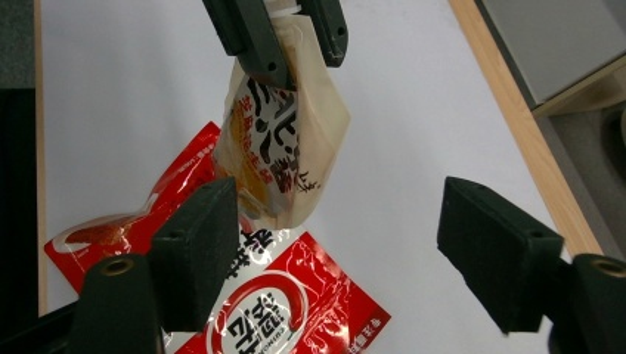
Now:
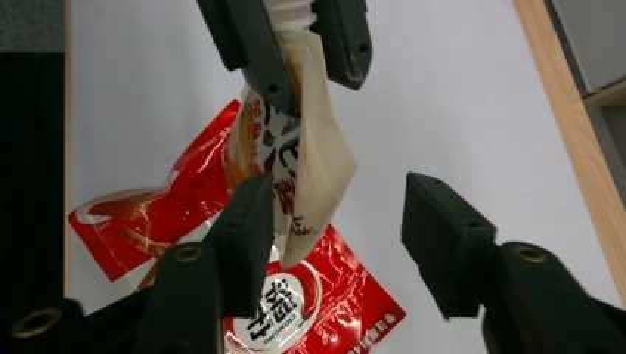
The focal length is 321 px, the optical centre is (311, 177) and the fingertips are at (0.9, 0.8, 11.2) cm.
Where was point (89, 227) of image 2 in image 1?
[66, 256]
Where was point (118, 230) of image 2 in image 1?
[98, 256]
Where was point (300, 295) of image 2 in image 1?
[286, 308]
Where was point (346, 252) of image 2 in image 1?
[328, 262]
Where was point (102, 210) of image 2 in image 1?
[81, 237]
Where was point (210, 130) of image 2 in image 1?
[188, 152]
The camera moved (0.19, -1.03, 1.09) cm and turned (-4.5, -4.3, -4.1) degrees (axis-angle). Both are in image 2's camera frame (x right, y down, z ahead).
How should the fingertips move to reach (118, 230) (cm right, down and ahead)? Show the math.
Match in image 1: (98, 256)
Lens distortion: small
With the camera's turn undone = (98, 256) rotated by (4.5, 4.3, 4.1) degrees = (130, 213)
Shift in y = 213 - 230 = -17 px
Pixels from centre = 213 - 177 = 36 px
Depth = (focal length * move down - pixels from centre * move ahead) / shift = (321 * (-1.03) - 36 * 1.09) / (-17) = (-330.63 - 39.24) / (-17) = -369.87 / (-17) = 21.8 cm
Right of the camera = (x - centre x) * depth / focal length = (118 - 311) * 21.8 / 321 = -13.1 cm
Down from the camera = (y - centre y) * depth / focal length = (230 - 177) * 21.8 / 321 = 3.6 cm
Offset = (right, down, depth) - fingertips = (-13.1, 3.6, 21.8) - (0.9, 0.8, 11.2) = (-14.0, 2.8, 10.6) cm
Would closing now pinch that exact spot? no
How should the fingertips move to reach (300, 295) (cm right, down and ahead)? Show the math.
Match in image 1: (286, 308)
Lens distortion: small
With the camera's turn undone = (286, 308) rotated by (4.5, 4.3, 4.1) degrees = (302, 278)
Shift in y = 278 - 295 = -17 px
Pixels from centre = 278 - 177 = 101 px
Depth = (focal length * move down - pixels from centre * move ahead) / shift = (321 * (-1.03) - 101 * 1.09) / (-17) = (-330.63 - 110.09) / (-17) = -440.72 / (-17) = 25.9 cm
Right of the camera = (x - centre x) * depth / focal length = (300 - 311) * 25.9 / 321 = -0.9 cm
Down from the camera = (y - centre y) * depth / focal length = (295 - 177) * 25.9 / 321 = 9.5 cm
Offset = (right, down, depth) - fingertips = (-0.9, 9.5, 25.9) - (0.9, 0.8, 11.2) = (-1.8, 8.7, 14.7) cm
Would closing now pinch that exact spot? no
